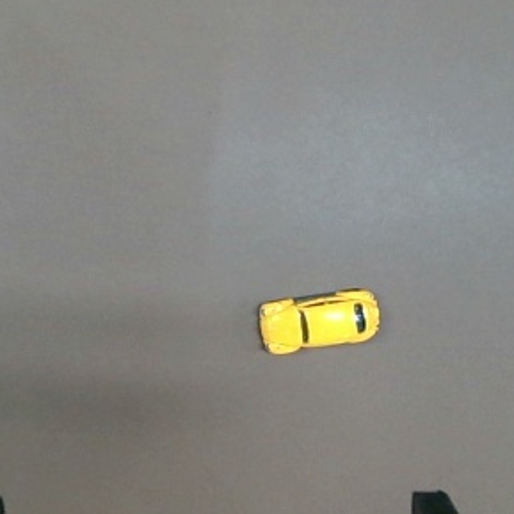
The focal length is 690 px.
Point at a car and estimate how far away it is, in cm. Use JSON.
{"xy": [319, 319], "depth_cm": 60.2}
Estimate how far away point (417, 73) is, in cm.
62.8
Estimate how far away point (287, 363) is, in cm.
63.9
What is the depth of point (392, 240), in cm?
63.4
